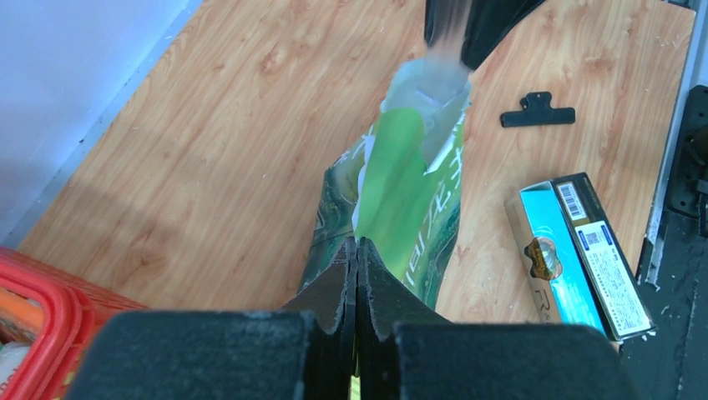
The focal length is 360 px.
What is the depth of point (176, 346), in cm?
3.1
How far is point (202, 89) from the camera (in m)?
0.511
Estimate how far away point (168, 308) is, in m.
0.422
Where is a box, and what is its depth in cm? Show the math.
Pixel: (576, 267)
Opposite edges: (529, 283), (619, 246)
Span in pixels = sqrt((619 - 529)^2 + (283 - 246)^2) = 97 px
Real span: about 10.5 cm
Distance = focal length * real span / span in pixels = 360 * 10.5 / 97 = 39.0 cm
